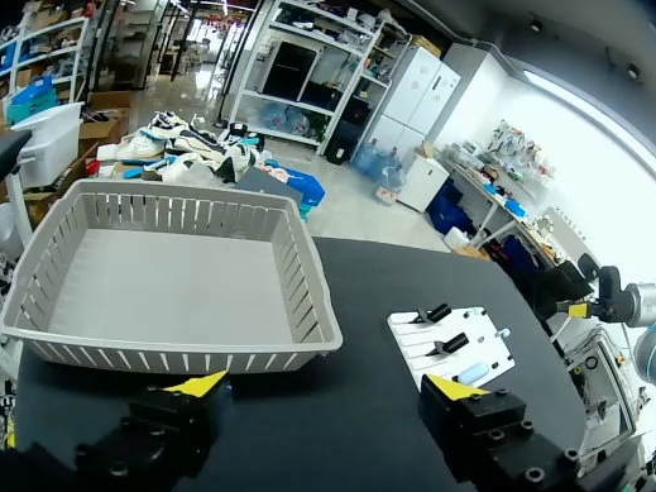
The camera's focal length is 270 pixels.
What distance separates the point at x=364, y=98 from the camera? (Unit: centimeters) approximately 300.0 centimeters
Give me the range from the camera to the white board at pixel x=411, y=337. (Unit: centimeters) approximately 36.9 centimeters
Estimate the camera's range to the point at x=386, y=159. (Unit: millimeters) approximately 3093 millimeters
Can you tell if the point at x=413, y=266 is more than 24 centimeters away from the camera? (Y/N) Y
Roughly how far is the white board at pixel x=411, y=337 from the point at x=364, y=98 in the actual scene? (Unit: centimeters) approximately 333.7 centimeters
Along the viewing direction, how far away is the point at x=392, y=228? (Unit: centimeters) approximately 247.1 centimeters
